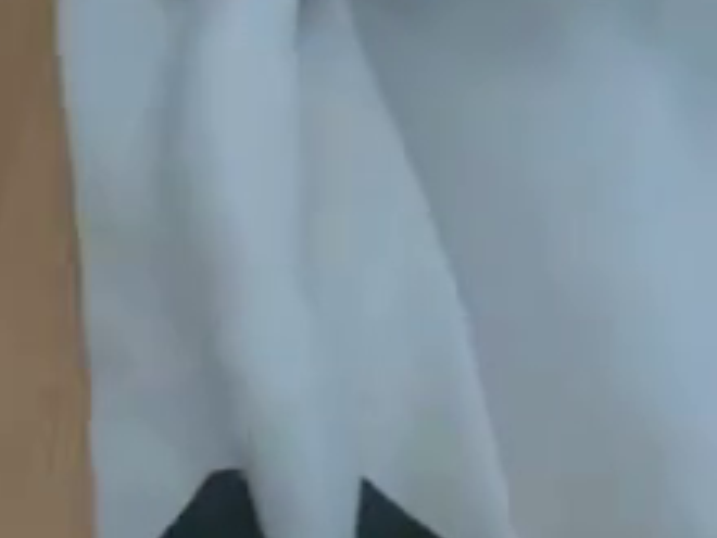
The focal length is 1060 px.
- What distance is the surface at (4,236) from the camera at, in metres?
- 0.148 m
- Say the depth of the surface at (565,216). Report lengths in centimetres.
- 14.2 cm
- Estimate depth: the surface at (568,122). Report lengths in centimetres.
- 15.2 cm
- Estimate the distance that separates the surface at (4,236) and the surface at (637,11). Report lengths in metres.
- 0.098 m
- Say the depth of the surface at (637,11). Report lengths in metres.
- 0.164 m
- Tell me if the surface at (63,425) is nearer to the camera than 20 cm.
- Yes
